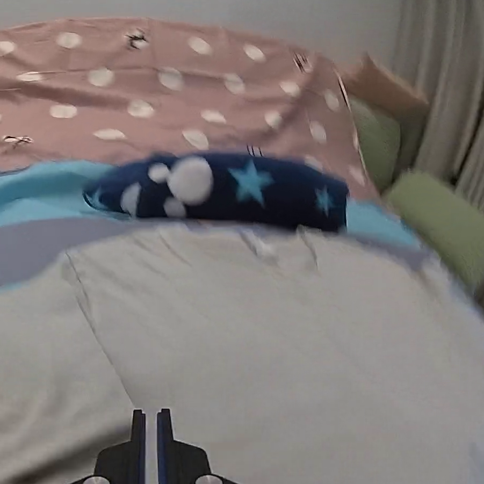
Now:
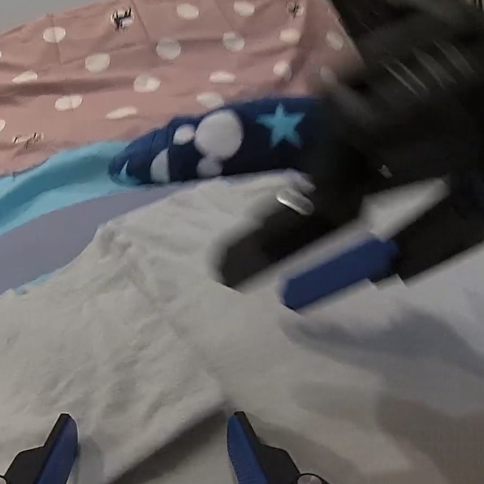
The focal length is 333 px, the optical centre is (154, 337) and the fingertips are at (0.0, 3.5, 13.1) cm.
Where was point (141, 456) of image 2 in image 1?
[62, 452]
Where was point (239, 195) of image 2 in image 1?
[193, 246]
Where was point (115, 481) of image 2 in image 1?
[40, 468]
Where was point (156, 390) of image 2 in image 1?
[81, 402]
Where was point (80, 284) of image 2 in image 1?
[38, 302]
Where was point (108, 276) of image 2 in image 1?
[62, 299]
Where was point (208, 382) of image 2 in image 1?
[123, 402]
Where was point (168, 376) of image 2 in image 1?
[93, 393]
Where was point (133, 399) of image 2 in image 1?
[63, 406]
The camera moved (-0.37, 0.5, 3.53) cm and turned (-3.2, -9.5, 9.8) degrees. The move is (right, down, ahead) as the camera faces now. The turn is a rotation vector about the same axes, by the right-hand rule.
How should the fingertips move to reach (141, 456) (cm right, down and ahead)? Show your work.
Same point in image 1: (62, 452)
Lens distortion: too large to triangulate
Depth ≈ 11.7 cm
Right of the camera ≈ -0.5 cm
Down from the camera ≈ 4.4 cm
Offset = (right, down, depth) − fingertips = (-0.5, 4.4, 11.7) − (0.0, 3.5, 13.1) = (-0.5, 0.9, -1.4) cm
Would the fingertips close on that exact spot? yes
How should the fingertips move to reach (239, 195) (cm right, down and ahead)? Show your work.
Same point in image 1: (193, 246)
Lens distortion: too large to triangulate
Depth ≈ 24.5 cm
Right of the camera ≈ 6.9 cm
Down from the camera ≈ -11.4 cm
Offset = (right, down, depth) − fingertips = (6.9, -11.4, 24.5) − (0.0, 3.5, 13.1) = (6.9, -14.9, 11.4) cm
Would the fingertips close on that exact spot? no
